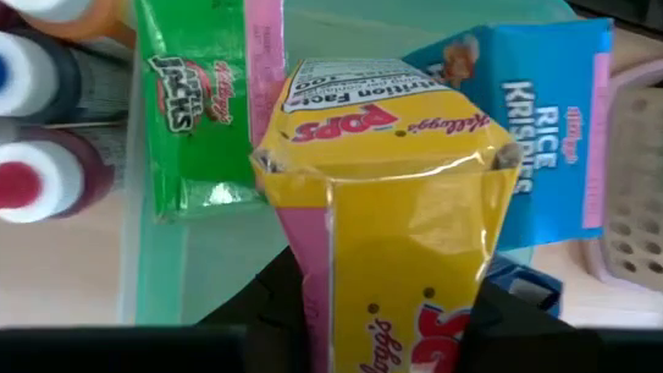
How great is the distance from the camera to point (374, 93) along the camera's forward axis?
0.253ft

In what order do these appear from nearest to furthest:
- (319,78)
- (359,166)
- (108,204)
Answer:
(359,166) → (319,78) → (108,204)

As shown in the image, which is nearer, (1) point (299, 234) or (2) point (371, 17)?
(1) point (299, 234)

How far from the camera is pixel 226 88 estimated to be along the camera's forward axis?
0.105m

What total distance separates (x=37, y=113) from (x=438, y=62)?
144 millimetres

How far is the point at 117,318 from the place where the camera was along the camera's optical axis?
0.239m

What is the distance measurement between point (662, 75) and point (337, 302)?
288 mm

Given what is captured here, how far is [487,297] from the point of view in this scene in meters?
0.068

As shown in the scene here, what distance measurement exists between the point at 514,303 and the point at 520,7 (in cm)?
22.5

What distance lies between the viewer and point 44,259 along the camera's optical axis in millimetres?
227

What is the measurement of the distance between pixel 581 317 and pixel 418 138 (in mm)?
296

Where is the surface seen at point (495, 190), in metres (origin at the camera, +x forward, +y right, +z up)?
(0.059, 0.024, -0.001)

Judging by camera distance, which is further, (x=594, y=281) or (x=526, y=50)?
(x=594, y=281)

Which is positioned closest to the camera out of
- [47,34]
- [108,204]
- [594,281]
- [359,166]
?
[359,166]

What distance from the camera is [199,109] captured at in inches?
4.14

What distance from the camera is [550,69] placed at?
0.118 meters

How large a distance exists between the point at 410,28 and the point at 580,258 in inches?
7.69

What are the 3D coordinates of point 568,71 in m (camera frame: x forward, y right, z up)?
(0.118, 0.071, 0.034)

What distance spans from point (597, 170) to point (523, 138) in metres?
0.028

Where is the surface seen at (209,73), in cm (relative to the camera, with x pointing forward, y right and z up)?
(10.5, -3.3, 3.0)

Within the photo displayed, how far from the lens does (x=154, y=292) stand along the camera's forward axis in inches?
9.42

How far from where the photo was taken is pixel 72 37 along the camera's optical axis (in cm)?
14.2

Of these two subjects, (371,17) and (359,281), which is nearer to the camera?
(359,281)
